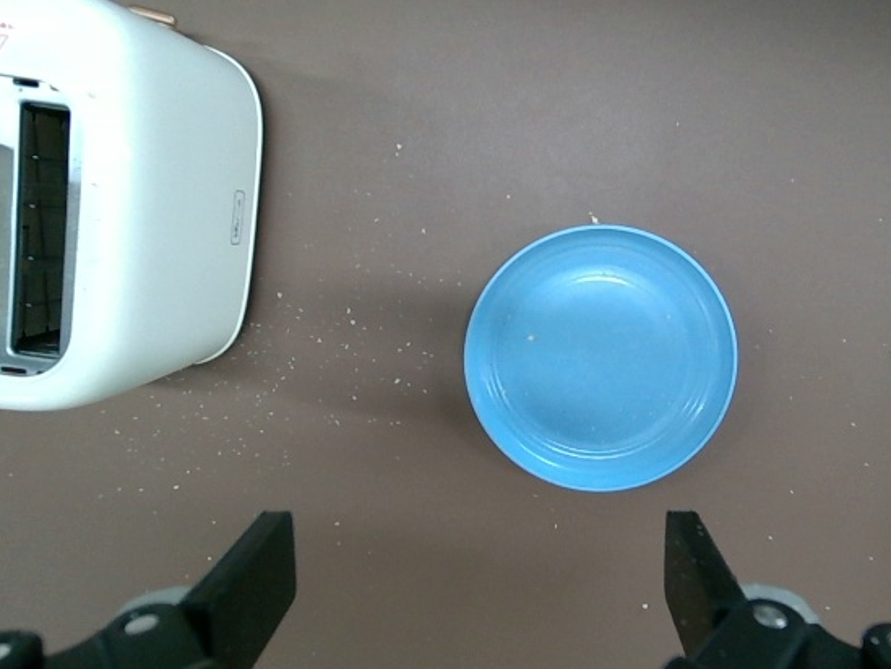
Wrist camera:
(1) If a wipe transition reveals the image starting from the left edge, is the gripper revealed after or before the toaster?
Solution: after
(2) Which half of the picture would contain the toaster, left or right, after a flip that keeps the top and bottom edges where they are?
Solution: right
(3) Moving sideways, through which edge could the blue plate near 601,336 leave the frame after the shorter trip: left or right?
Solution: right
